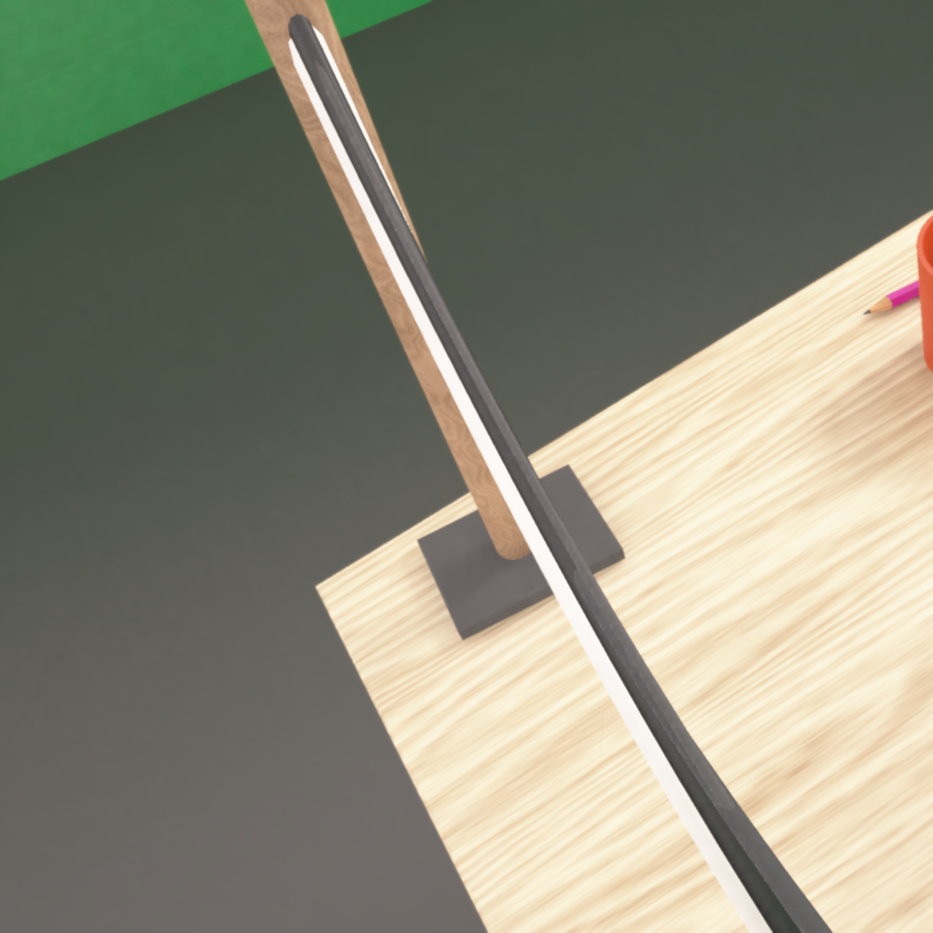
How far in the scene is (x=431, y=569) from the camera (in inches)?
22.78

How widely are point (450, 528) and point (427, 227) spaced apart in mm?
1628

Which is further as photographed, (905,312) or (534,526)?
(905,312)

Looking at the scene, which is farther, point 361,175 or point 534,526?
point 534,526

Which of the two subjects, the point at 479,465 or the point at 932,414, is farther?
the point at 932,414

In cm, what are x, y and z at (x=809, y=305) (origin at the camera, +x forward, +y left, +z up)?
(64.3, -23.7, 11.1)

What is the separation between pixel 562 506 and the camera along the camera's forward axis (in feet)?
1.902

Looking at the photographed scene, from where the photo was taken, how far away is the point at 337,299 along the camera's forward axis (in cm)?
204.3

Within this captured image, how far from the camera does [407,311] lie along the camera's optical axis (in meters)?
0.404

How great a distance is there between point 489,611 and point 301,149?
216.4 centimetres

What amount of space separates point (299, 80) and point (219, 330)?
1845mm

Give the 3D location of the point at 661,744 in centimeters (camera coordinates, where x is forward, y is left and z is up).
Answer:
(25.0, -5.3, -7.5)

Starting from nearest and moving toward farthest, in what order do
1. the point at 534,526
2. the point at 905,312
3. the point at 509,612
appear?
the point at 534,526 < the point at 509,612 < the point at 905,312

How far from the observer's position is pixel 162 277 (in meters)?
2.273

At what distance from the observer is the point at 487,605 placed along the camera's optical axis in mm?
552

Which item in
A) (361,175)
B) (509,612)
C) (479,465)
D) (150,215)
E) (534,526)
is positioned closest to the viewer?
(361,175)

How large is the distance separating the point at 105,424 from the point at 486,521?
1665 mm

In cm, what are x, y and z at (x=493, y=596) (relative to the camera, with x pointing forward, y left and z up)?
(55.4, -1.6, -7.8)

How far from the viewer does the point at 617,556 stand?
0.556 m

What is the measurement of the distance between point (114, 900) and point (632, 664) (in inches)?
53.67

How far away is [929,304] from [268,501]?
1.373 metres

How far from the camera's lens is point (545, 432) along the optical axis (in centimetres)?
166.2

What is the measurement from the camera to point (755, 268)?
1.764 m
